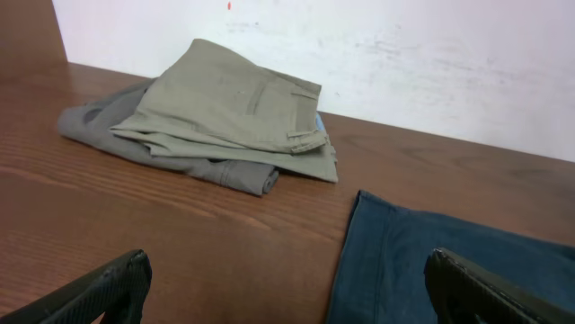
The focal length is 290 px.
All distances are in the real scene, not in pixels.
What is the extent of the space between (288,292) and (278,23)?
0.449 meters

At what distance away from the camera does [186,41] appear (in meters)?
0.557

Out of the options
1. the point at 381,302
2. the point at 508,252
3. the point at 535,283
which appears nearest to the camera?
the point at 381,302

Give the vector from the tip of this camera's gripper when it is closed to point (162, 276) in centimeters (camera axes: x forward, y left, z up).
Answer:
(15.7, 11.0, -6.5)

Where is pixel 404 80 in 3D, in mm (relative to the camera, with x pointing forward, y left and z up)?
(548, -217, 155)

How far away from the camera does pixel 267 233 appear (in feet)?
1.022

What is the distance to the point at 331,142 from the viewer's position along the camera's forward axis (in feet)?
1.649

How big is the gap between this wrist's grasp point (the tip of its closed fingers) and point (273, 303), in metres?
0.176

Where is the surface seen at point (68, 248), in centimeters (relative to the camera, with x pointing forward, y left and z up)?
(25.8, 19.8, -7.7)

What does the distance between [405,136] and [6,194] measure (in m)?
0.592

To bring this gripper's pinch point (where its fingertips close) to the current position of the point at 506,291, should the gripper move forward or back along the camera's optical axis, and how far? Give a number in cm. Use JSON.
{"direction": "back", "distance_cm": 2.7}

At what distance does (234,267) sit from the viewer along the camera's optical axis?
0.271 m

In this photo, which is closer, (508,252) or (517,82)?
(508,252)

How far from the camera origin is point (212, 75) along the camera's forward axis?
18.41 inches

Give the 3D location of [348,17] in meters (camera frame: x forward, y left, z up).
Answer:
(0.502, -0.101, 0.251)

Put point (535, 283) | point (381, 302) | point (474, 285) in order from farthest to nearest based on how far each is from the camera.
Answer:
point (535, 283) → point (381, 302) → point (474, 285)

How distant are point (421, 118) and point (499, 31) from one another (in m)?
0.186

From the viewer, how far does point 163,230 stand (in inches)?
11.51

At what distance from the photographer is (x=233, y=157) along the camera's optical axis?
36.0 centimetres

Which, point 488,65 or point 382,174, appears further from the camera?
point 488,65

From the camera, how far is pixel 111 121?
372mm

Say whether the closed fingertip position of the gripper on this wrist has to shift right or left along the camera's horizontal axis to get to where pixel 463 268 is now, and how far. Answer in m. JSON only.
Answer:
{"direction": "right", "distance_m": 0.048}

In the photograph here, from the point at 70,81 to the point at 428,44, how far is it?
2.154 feet

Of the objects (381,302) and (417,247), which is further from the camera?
(417,247)

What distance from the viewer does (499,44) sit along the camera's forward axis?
19.58 inches

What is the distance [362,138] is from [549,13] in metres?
0.353

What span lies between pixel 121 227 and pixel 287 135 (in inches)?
8.87
